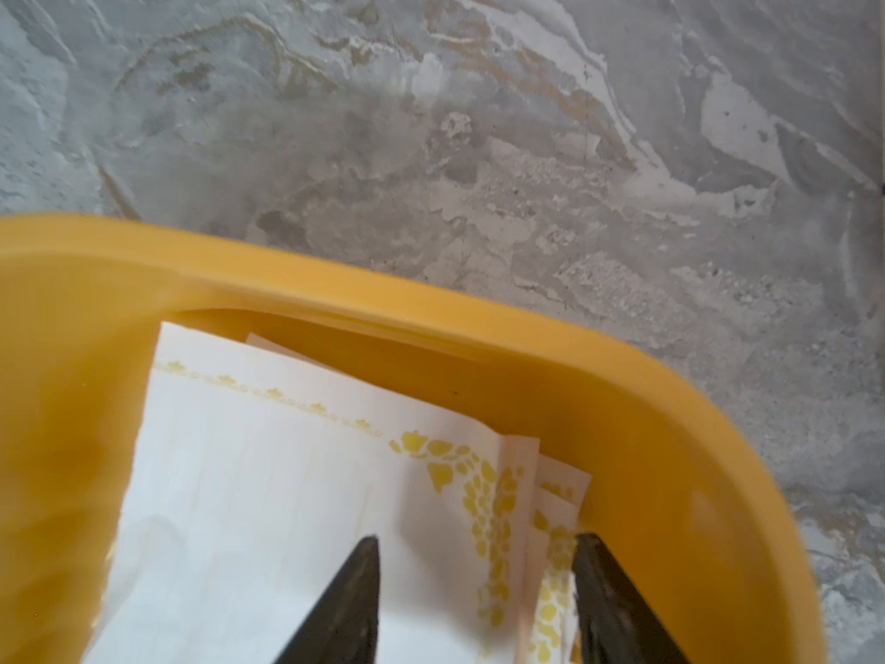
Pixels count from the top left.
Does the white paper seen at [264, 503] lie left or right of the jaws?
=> Left
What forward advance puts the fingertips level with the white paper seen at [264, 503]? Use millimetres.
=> 15 mm
